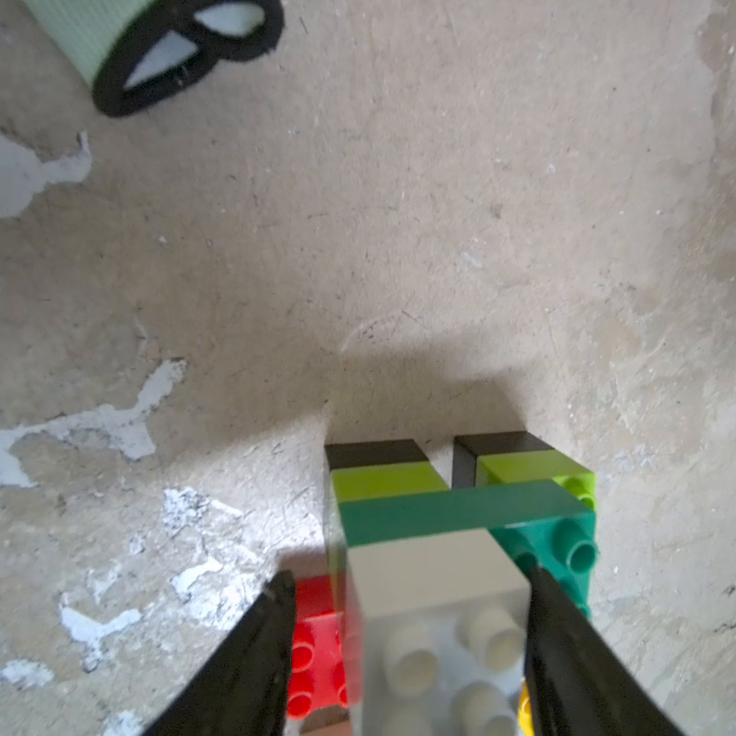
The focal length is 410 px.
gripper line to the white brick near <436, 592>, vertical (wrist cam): 2 centimetres up
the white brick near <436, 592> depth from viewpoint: 7 centimetres
